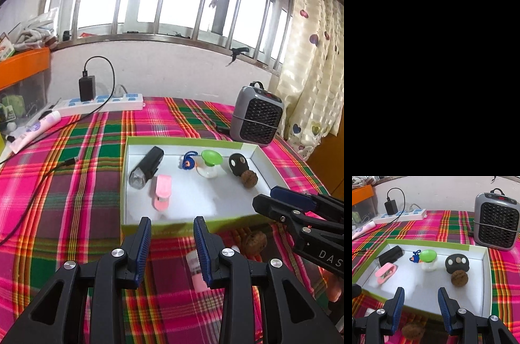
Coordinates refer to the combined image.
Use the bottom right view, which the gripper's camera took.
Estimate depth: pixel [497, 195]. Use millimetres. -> About 178 millimetres from the camera.
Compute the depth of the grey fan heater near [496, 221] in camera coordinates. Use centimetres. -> The depth is 20.2 centimetres.
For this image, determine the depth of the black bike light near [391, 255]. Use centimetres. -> It's 22.3 centimetres away.
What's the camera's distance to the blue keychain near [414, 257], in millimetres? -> That's 222 millimetres.
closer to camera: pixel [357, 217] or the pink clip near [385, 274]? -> Going with the pink clip near [385, 274].
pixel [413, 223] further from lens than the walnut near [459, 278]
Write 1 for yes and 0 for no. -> 1
